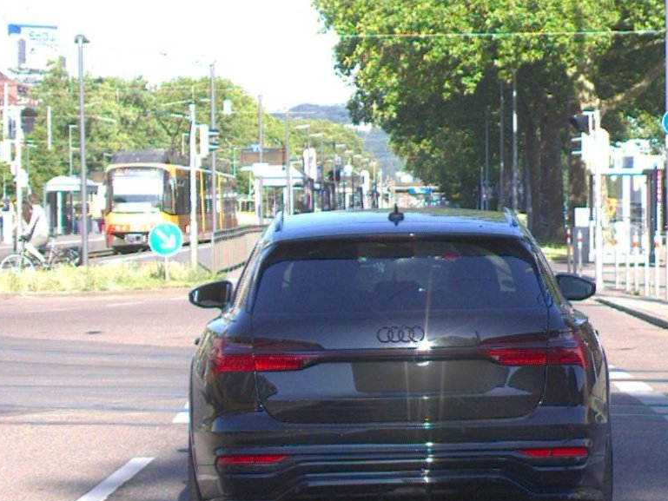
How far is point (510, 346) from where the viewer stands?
40.0ft

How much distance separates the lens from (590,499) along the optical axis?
12.1 meters

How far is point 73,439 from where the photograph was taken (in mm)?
18331

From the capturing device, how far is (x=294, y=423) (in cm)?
1211

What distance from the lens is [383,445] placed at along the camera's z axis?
12.0 meters

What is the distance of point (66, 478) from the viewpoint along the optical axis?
15978mm

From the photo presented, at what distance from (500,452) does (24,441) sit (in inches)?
263

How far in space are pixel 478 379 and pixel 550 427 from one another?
36 cm

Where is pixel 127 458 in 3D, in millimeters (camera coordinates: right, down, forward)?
(-1175, 1177, 17039)

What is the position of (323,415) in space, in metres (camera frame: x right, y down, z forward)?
(-0.04, 0.67, 12.10)

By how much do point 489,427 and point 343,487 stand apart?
0.64 m

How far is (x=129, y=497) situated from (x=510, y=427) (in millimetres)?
3418

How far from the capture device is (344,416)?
476 inches

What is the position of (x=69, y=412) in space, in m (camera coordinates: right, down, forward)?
(-1.85, 1.12, 21.01)

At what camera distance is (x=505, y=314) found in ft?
39.5

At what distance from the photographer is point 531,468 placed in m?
12.1
